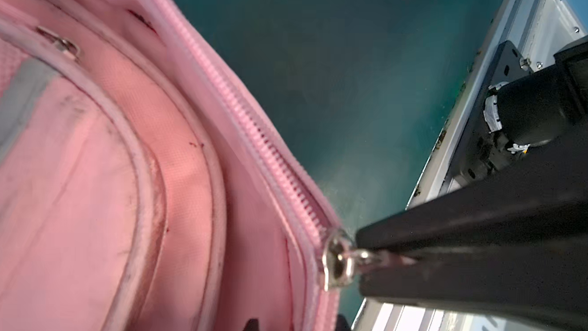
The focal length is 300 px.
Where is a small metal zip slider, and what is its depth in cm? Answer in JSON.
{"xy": [63, 44], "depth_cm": 13.0}
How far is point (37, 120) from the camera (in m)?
0.114
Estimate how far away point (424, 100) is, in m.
0.277
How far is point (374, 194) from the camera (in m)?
0.231
